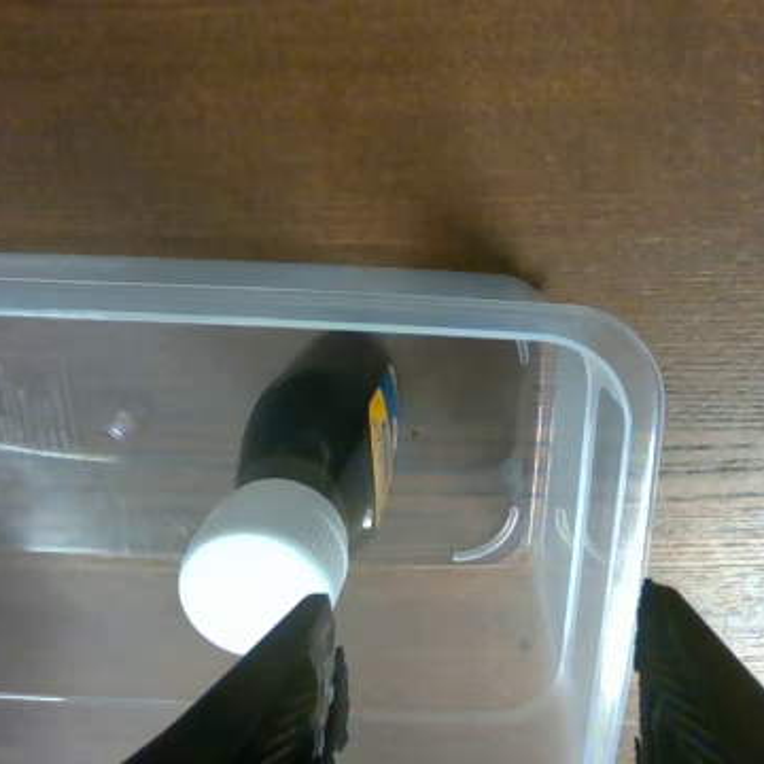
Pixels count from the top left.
Input: Of the right or left border of the picture, which does the container located at (x=24, y=389) sit away from?
Output: right
Input: To centre the white cap located at (x=264, y=559) in a zoomed-in view, which direction should the image itself be dragged, left or right?
Output: right
